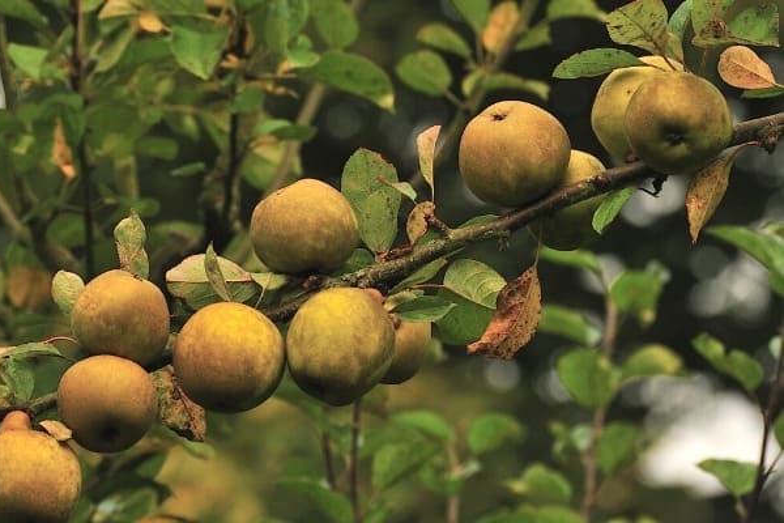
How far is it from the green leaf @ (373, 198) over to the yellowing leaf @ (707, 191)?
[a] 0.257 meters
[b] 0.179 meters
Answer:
b
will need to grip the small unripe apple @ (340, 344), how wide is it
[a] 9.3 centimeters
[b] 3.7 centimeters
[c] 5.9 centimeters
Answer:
c
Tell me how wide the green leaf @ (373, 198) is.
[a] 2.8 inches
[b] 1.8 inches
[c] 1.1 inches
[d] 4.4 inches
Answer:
c
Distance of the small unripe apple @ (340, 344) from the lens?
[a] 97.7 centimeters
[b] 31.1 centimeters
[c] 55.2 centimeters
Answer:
a
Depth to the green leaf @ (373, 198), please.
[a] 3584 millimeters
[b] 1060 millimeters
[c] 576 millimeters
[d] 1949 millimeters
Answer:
b
